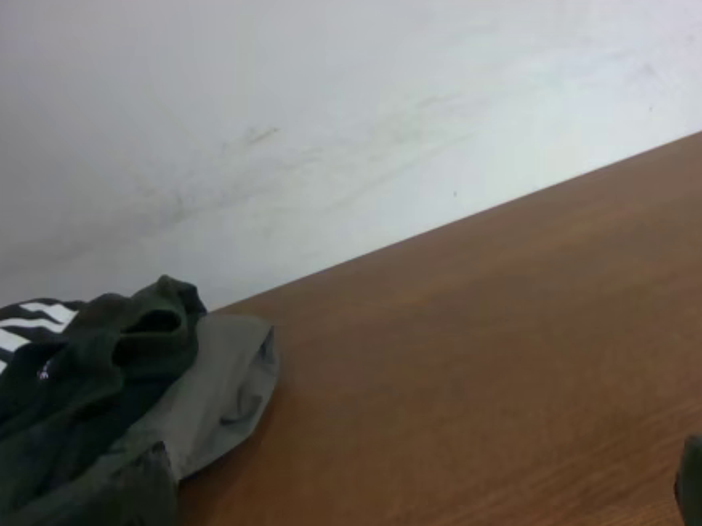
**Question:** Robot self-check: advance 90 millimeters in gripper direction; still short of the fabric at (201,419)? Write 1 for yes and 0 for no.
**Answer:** 1

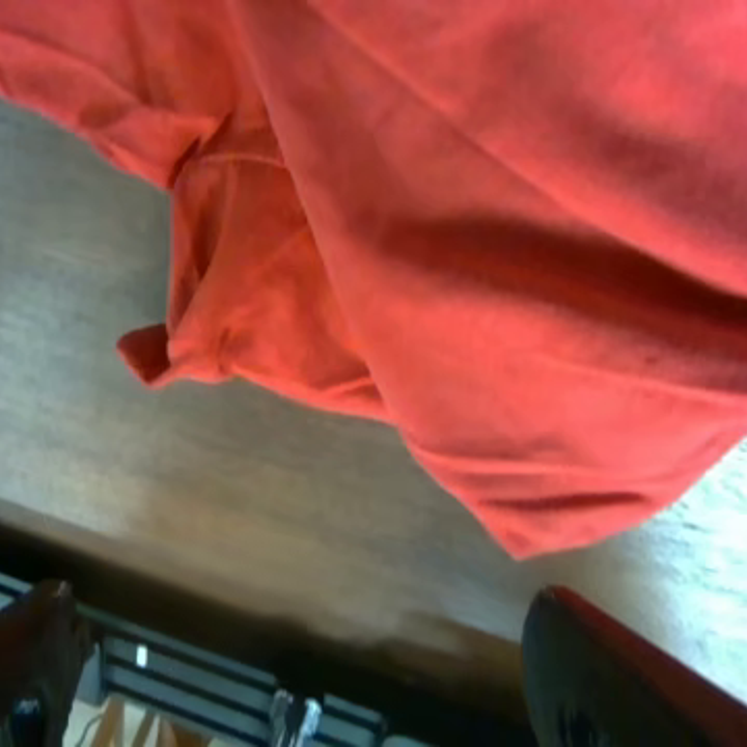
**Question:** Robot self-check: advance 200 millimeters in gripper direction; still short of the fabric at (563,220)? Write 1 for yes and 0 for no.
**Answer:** 0

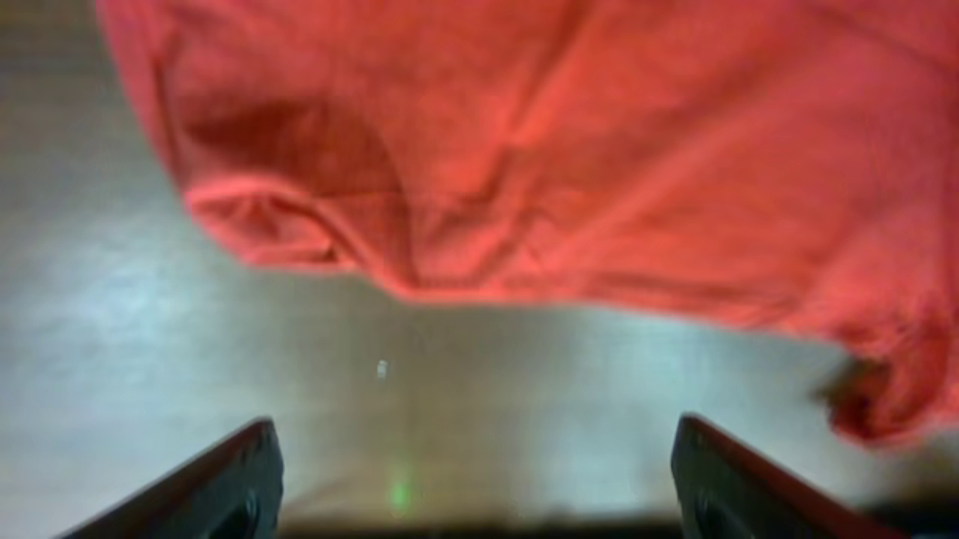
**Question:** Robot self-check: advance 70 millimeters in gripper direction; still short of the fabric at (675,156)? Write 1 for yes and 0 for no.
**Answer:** 1

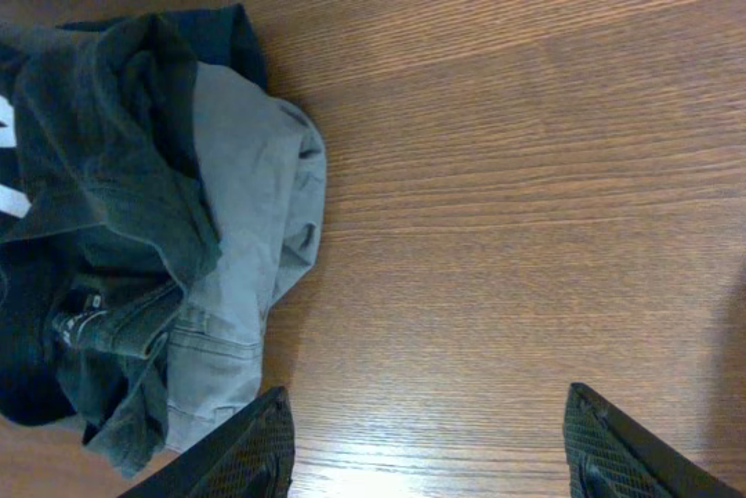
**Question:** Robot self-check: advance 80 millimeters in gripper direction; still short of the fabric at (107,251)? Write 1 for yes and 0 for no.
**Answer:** 1

